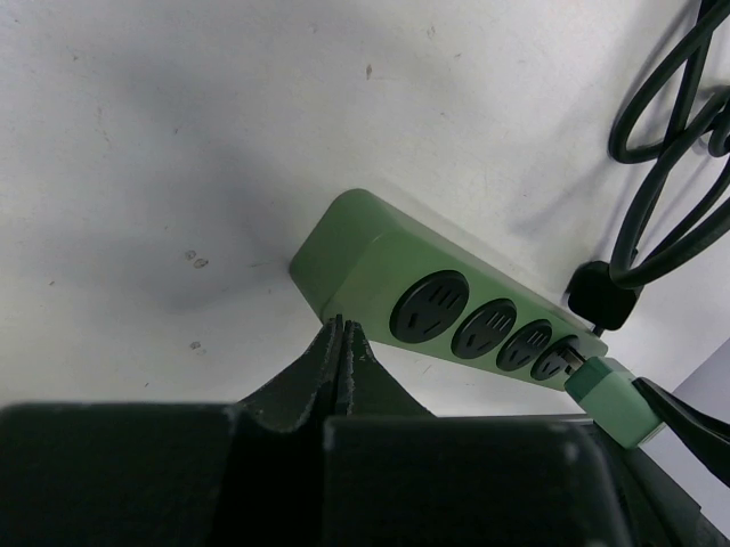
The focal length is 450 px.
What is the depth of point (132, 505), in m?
0.029
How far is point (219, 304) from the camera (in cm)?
16.8
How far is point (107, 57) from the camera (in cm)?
10.7
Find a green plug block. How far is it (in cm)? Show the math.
Location: (599, 386)
Opposite edges: (596, 422), (632, 386)
Apparent size = √((632 − 596)² + (422 − 386)²) = 51 px
Actual size ≈ 2.7 cm
Distance = focal length × actual size / apparent size = 450 × 2.7 / 51 = 23.8 cm
